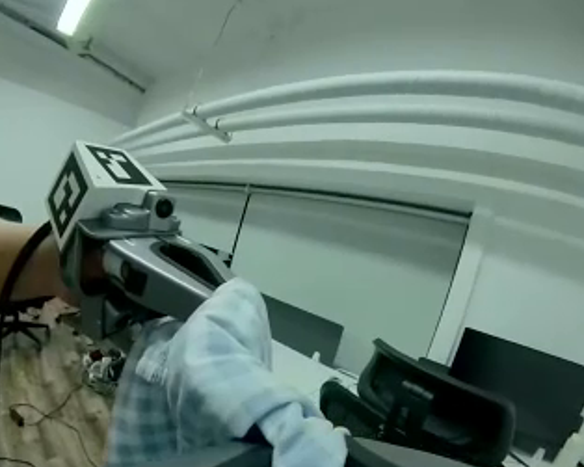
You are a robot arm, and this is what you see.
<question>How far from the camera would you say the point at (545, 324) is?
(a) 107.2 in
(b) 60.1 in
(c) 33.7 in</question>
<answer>(c)</answer>
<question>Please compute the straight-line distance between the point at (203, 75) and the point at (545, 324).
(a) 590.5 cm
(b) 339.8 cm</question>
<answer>(b)</answer>
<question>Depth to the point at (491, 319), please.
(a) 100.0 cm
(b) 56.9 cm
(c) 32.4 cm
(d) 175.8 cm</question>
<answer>(a)</answer>
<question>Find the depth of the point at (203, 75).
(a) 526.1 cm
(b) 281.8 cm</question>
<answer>(b)</answer>
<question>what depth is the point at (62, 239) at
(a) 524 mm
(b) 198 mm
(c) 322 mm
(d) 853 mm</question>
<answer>(b)</answer>
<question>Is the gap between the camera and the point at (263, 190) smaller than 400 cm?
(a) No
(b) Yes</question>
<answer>(b)</answer>
